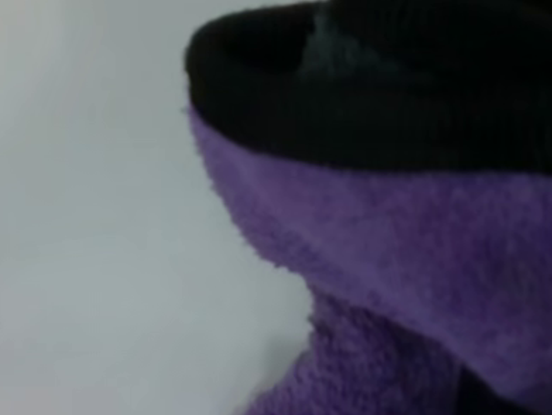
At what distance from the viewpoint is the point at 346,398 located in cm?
12.4

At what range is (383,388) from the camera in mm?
124

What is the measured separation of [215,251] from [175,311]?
0.018 metres

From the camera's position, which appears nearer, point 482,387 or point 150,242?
point 482,387

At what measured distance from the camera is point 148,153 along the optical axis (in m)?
0.181

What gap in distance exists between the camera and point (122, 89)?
17.9cm

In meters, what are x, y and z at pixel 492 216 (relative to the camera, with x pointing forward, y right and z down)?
(0.101, 0.024, 0.001)

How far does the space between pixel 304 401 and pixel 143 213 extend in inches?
2.89

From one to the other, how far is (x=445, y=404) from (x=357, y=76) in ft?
0.171

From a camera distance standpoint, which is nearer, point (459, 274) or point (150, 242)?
point (459, 274)

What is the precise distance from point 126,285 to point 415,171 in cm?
10.8

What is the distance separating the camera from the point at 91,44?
0.585ft

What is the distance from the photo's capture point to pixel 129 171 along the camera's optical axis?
18.4 cm

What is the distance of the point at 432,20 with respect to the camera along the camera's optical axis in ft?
0.321

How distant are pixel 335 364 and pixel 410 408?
0.040 ft

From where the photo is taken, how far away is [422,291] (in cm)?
10.4

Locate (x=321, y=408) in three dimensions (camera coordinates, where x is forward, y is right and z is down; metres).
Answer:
(0.126, 0.006, 0.029)

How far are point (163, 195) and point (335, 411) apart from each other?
74mm

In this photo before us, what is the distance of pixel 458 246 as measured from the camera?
10.2cm

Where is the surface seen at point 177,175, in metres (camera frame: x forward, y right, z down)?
(0.181, -0.021, -0.007)
